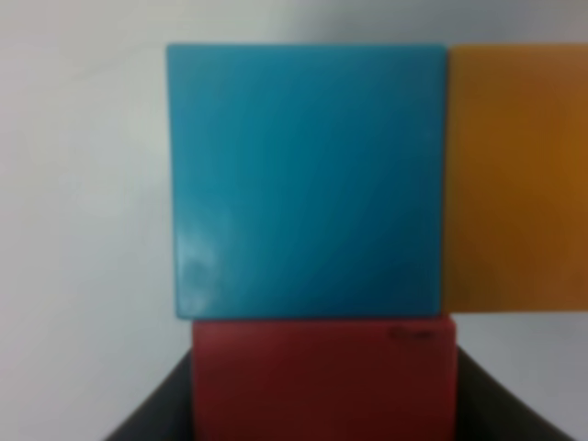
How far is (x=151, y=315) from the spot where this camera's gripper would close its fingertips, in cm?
13.1

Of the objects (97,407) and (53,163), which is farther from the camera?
(53,163)

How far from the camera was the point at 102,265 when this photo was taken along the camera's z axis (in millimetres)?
229

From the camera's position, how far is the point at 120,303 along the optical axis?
0.23m

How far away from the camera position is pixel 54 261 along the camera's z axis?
22.9cm

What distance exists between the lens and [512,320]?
229mm

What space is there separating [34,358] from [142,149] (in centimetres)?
10.3

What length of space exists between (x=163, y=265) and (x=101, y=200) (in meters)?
0.04

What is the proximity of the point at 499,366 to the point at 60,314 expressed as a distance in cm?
18.5

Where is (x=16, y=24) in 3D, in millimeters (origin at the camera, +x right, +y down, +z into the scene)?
(-103, -74, 208)

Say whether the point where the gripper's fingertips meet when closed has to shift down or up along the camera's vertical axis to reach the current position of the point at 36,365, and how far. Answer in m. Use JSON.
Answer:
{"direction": "down", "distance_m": 0.030}

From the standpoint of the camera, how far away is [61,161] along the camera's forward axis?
0.721 ft

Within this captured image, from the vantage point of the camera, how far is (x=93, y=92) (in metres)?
0.21

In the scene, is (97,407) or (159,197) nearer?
(97,407)

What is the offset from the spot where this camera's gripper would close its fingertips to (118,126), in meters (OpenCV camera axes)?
(-0.072, -0.069, 0.096)

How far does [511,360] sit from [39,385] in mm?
201

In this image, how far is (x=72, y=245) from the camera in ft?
0.75

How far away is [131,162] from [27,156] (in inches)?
1.62

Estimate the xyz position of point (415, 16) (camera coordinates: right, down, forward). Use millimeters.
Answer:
(45, -76, 204)

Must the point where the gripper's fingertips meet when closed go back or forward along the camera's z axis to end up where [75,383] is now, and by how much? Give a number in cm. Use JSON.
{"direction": "back", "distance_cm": 2.2}

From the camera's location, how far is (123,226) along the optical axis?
8.85 inches

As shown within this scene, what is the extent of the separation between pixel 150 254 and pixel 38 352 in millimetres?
67

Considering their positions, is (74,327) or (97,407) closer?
(97,407)

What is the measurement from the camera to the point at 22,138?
0.22m

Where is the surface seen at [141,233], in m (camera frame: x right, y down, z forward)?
(-0.061, 0.004, 0.225)
